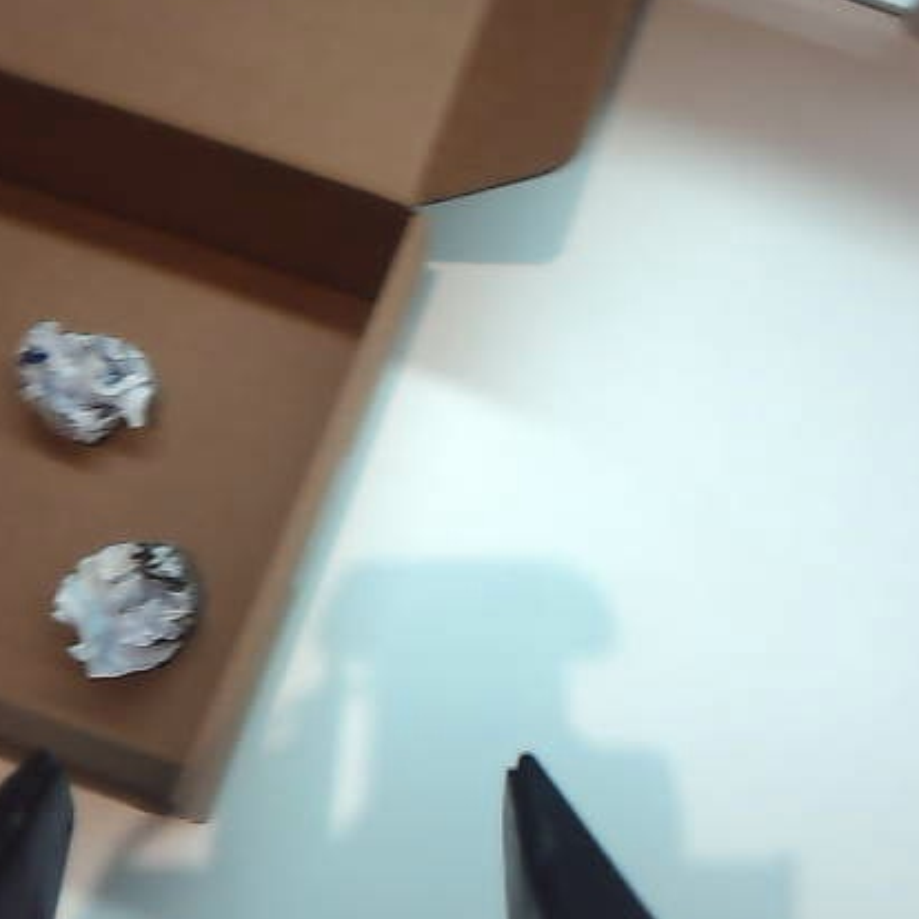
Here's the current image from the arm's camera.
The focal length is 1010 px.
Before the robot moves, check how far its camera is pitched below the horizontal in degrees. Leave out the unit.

69

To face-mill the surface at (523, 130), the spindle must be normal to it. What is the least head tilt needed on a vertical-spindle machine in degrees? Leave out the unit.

44

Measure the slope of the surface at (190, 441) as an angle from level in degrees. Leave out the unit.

1

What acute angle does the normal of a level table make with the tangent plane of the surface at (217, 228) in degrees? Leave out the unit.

6

